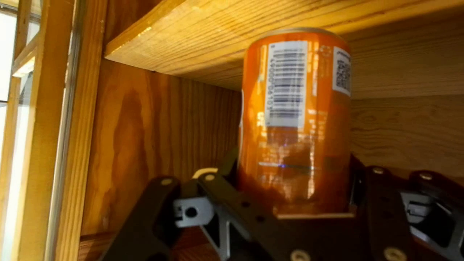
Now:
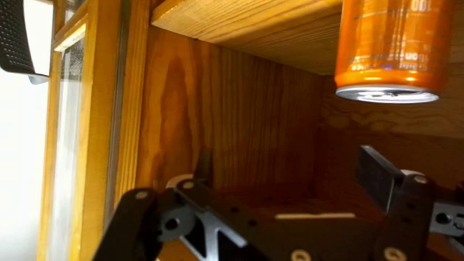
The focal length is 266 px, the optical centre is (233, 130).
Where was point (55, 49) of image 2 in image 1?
[13, 75]
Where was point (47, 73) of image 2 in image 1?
[5, 99]
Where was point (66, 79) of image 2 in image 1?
[24, 104]
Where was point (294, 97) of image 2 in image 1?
hidden
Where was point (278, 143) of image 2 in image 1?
hidden
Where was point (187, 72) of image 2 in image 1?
[144, 104]
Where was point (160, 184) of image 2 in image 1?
[111, 223]
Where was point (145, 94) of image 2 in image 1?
[96, 129]
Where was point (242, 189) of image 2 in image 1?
hidden
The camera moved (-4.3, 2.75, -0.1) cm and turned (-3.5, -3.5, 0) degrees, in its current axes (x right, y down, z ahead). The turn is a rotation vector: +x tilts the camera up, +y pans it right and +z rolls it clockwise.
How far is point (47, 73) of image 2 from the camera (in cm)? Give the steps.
Match in image 1: (5, 99)
Lens distortion: small
Corrected for the turn = (5, 99) rotated by (3.5, 3.5, 0) degrees = (30, 84)
Disparity in x = 30 − 47 = -17 px
Pixels from centre = 30 − 233 = -203 px
Depth = (focal length × move right − pixels from centre × move ahead) / disparity = (266 × (-4.3) − (-203) × (-0.1)) / (-17) = (-1143.8 − 20.3) / (-17) = -1164.1 / (-17) = 68.5 cm
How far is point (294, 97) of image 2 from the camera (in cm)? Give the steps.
Match in image 1: hidden, so can't triangulate
Estimated depth ≈ 61.7 cm
